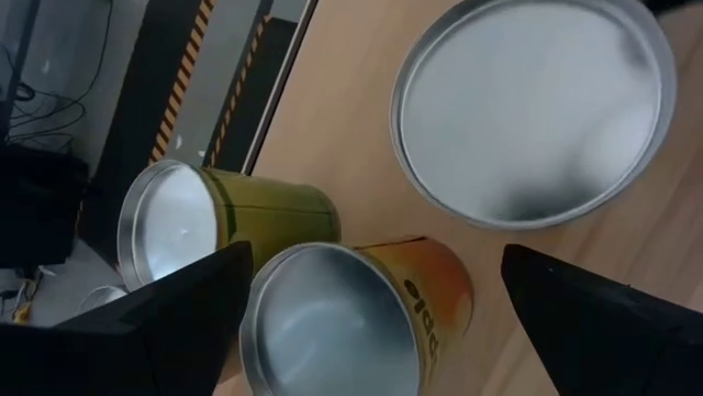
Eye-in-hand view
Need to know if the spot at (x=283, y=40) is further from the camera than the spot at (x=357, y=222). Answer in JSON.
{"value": true}
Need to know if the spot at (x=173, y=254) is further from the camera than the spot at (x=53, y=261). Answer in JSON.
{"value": false}
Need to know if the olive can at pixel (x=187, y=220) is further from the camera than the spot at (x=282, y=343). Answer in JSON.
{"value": true}
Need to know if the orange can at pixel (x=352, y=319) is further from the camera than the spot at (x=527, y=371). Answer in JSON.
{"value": false}
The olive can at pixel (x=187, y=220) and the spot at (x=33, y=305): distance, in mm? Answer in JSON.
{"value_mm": 2695}
